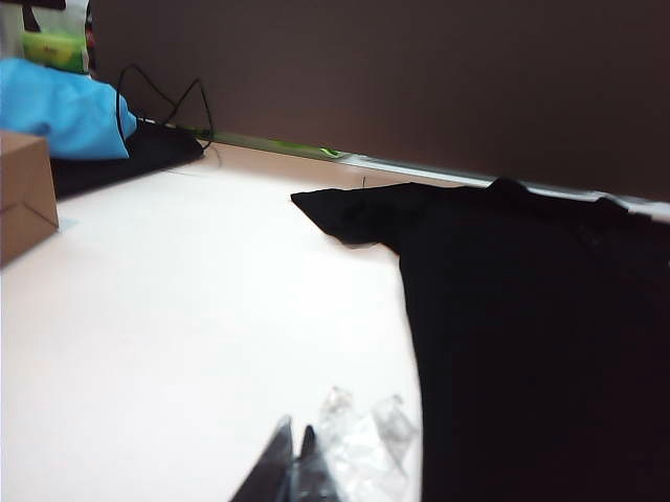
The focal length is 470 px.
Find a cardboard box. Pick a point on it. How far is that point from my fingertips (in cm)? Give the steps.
Where the fingertips would meet: at (297, 442), depth: about 9.5 cm
Cardboard box: at (24, 192), depth: about 40.3 cm
Ahead = object depth - fingertip depth = 40.3 - 9.5 = 30.8 cm
Right of the fingertips: about -26.1 cm
Down from the fingertips: about -8.8 cm
Distance = sqrt(ahead^2 + right^2 + down^2) = sqrt(30.8^2 + (-26.1)^2 + (-8.8)^2) = 41.3 cm
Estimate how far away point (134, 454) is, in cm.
26.2
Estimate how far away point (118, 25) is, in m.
0.671
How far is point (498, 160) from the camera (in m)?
0.721
